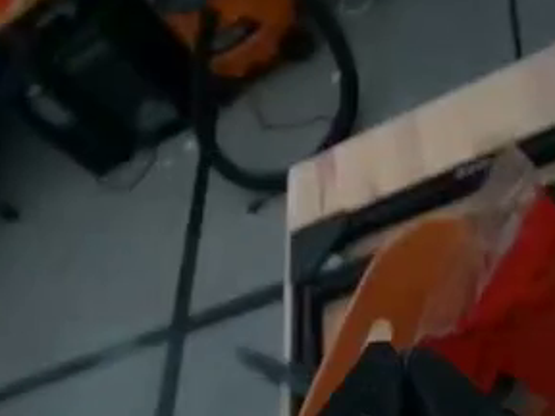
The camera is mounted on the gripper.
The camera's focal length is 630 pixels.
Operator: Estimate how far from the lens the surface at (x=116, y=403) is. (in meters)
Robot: 2.016 m
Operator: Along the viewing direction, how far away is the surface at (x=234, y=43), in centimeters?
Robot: 241.3 cm
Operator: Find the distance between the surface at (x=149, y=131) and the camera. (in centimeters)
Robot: 284.7 cm
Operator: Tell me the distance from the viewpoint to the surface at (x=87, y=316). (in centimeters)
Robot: 239.2 cm
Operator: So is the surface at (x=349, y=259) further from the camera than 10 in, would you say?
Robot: Yes
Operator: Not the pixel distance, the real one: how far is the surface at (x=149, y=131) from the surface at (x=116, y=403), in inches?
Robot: 49.8 in
